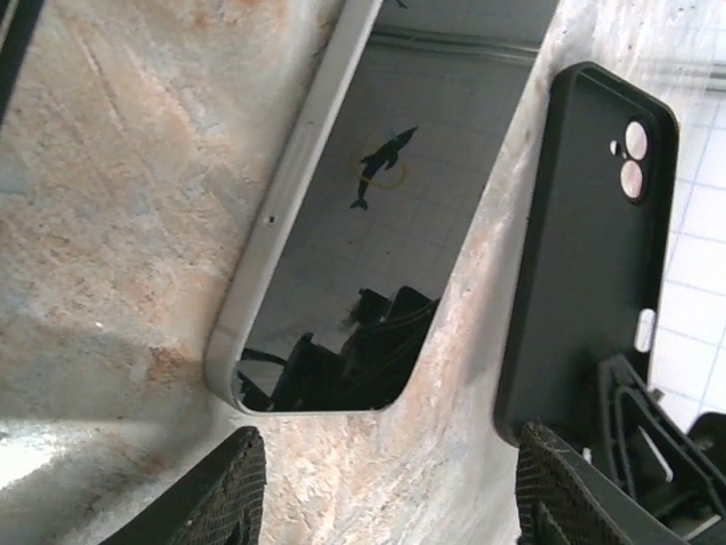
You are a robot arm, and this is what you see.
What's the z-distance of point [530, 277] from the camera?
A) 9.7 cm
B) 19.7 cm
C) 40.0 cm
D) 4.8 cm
B
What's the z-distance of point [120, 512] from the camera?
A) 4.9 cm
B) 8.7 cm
B
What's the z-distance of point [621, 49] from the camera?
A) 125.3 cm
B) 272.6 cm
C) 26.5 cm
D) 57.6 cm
C
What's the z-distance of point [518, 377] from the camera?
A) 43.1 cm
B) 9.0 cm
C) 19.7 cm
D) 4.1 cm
C
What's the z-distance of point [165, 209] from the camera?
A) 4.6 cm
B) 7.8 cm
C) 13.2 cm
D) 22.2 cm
B
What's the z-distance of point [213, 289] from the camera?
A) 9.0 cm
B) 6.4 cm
A
